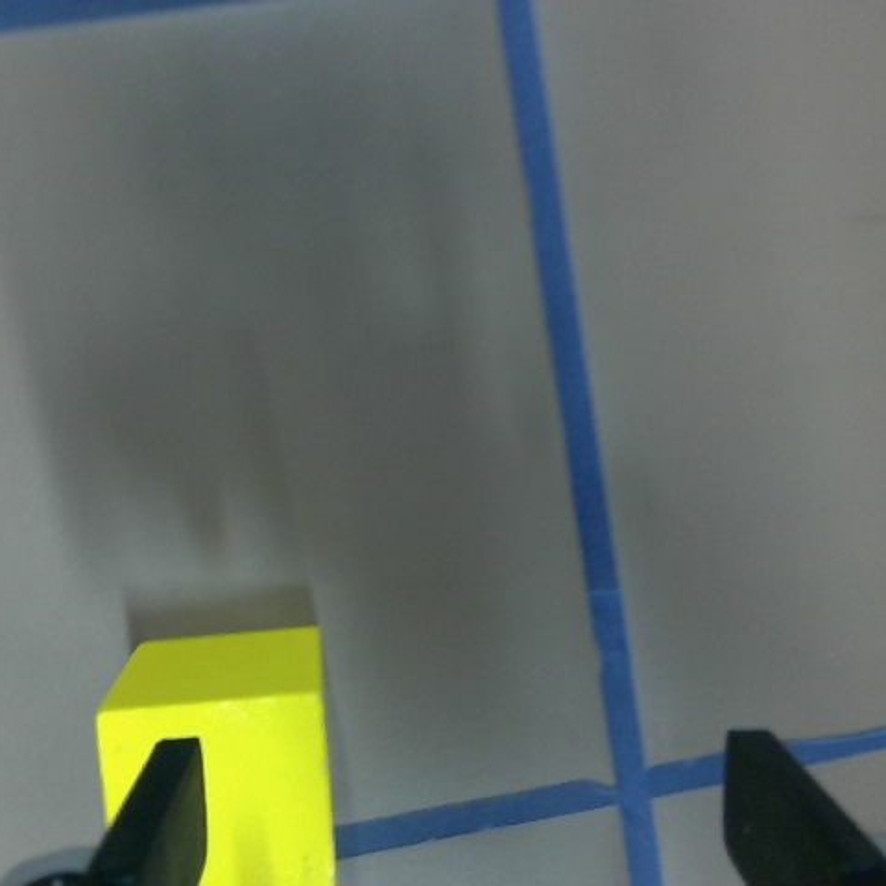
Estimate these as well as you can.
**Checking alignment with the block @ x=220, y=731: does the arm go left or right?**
Hmm, left.

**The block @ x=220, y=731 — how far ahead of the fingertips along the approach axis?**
Looks like 0.028 meters.

